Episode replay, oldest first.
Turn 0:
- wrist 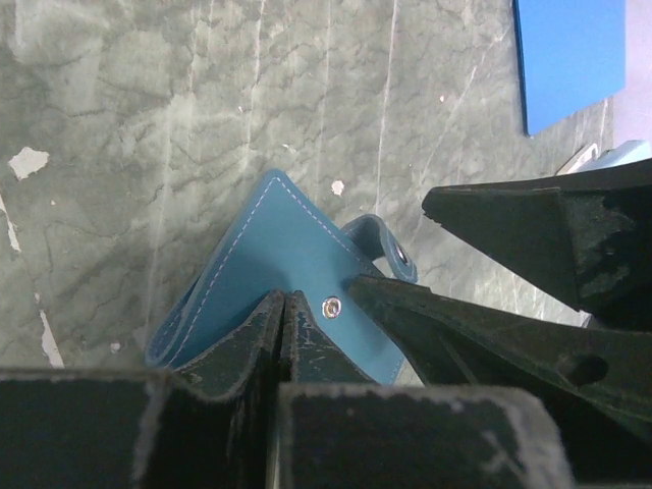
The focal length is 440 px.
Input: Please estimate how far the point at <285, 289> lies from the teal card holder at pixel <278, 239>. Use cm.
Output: 1.7 cm
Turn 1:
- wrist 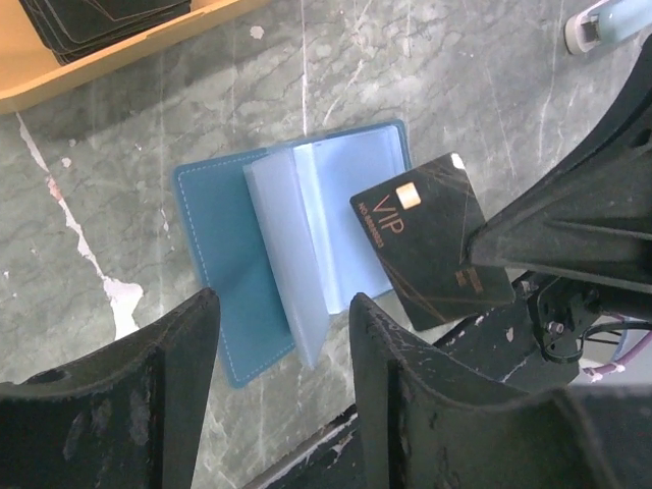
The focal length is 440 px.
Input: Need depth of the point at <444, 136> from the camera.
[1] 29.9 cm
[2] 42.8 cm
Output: [1]
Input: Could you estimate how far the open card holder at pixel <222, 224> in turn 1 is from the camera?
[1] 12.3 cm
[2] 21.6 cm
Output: [2]
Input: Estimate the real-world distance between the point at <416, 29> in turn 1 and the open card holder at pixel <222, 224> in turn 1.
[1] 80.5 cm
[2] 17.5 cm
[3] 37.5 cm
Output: [2]
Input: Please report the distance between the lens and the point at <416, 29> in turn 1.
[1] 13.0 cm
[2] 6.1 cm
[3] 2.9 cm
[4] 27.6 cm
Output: [4]
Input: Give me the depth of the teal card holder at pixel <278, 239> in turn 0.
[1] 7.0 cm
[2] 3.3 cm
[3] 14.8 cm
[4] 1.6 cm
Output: [3]
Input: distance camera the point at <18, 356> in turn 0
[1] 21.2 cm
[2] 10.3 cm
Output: [2]
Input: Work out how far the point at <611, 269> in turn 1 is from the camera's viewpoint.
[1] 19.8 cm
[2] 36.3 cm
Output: [1]
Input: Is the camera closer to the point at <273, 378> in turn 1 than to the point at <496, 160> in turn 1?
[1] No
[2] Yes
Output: [2]
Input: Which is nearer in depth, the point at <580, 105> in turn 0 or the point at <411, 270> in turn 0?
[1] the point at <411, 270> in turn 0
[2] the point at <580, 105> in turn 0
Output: [1]
